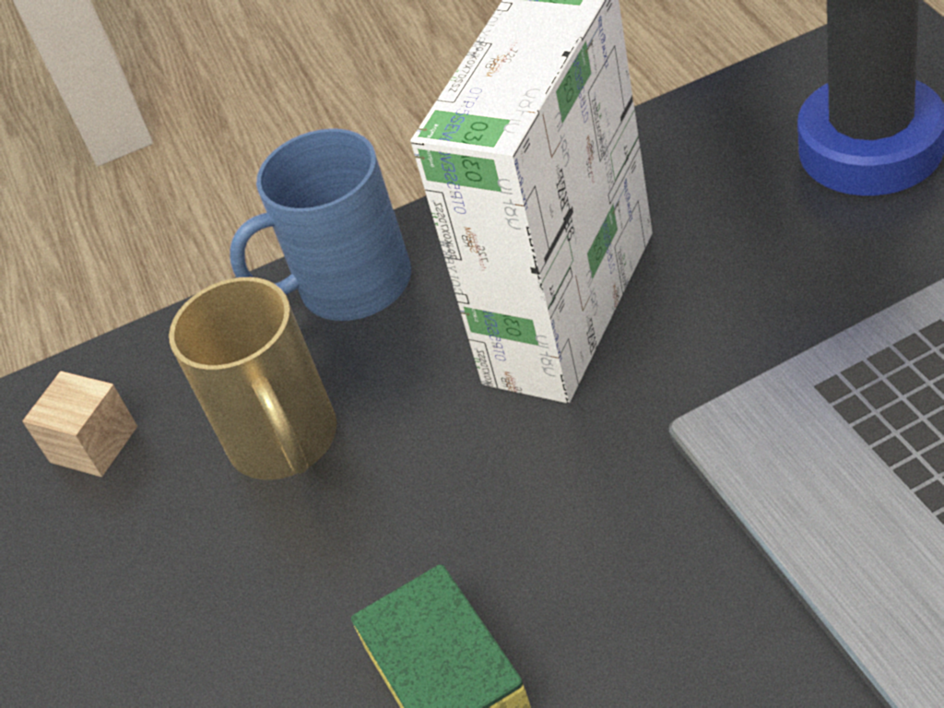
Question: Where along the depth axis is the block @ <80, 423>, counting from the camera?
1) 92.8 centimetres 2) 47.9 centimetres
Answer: 1)

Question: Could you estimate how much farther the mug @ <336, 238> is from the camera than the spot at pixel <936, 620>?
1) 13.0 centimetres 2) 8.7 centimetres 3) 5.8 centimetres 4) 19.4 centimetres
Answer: 4)

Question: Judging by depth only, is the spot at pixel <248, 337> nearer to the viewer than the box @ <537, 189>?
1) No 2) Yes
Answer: 1)

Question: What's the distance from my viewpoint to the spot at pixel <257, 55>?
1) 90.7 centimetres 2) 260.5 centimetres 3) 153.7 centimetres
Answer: 2)

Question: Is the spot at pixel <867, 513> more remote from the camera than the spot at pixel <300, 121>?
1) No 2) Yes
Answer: 1)

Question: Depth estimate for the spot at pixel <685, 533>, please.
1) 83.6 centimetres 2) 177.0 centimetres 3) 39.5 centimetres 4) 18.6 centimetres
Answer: 1)

